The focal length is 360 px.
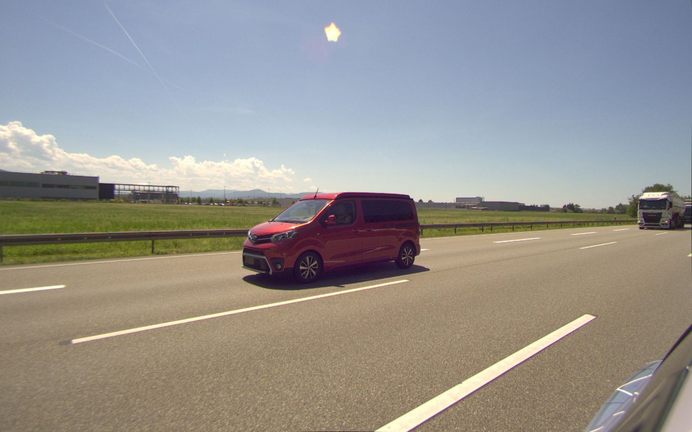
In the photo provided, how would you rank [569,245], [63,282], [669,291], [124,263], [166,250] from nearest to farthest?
[669,291], [63,282], [124,263], [166,250], [569,245]

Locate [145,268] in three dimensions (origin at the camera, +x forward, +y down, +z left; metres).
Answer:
(9.16, 1.40, 5.02)

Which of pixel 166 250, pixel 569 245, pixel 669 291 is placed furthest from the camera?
pixel 569 245

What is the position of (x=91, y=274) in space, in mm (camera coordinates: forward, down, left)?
(8332, 1409, 5818)

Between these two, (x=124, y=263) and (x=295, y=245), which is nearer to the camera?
(x=295, y=245)

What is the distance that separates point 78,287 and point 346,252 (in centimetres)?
542

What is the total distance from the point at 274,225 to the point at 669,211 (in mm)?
44041

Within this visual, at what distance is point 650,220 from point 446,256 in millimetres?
37962

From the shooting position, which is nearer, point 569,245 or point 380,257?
point 380,257

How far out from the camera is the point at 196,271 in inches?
343

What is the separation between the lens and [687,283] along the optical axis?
24.8ft

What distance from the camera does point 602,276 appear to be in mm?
8397

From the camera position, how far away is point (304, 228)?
25.2 ft

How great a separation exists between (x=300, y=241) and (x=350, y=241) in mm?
1313

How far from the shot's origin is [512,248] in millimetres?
14589

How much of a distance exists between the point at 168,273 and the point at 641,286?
1021 centimetres

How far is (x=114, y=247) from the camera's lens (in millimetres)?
13827

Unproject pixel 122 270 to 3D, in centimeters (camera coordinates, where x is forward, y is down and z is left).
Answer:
(895, 142, 548)

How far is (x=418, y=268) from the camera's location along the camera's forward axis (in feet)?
31.0

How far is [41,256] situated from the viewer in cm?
1183

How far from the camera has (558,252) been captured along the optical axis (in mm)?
13427

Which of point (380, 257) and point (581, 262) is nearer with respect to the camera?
point (380, 257)

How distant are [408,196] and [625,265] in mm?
6344
